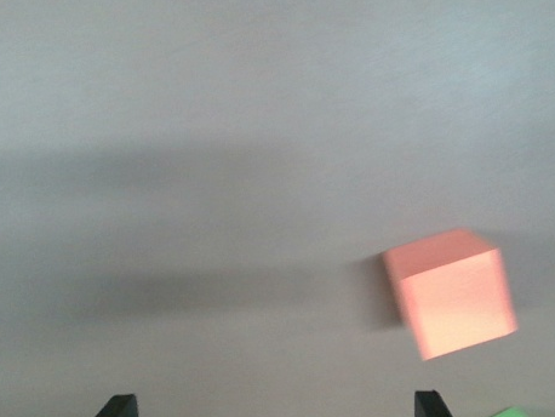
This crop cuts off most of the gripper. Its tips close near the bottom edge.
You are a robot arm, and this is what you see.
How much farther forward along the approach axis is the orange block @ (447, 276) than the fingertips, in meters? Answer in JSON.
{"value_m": 0.132}
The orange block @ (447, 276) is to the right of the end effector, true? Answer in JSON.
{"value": true}
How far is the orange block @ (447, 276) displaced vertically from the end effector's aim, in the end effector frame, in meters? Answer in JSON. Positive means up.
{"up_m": 0.013}
